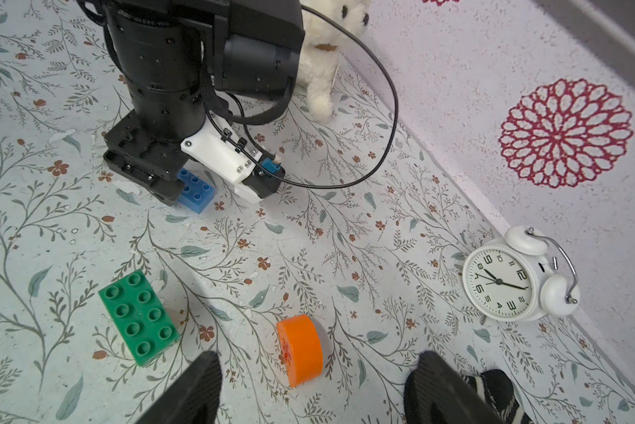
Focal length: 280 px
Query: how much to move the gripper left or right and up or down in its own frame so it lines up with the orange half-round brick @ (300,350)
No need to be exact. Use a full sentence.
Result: To center the orange half-round brick @ (300,350) on the tool axis, the gripper moves 2 centimeters left and 16 centimeters down.
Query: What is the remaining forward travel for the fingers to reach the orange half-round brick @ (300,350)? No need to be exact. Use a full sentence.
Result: Along the gripper's pointing direction, the orange half-round brick @ (300,350) lies ahead of the fingertips by 13 centimeters.
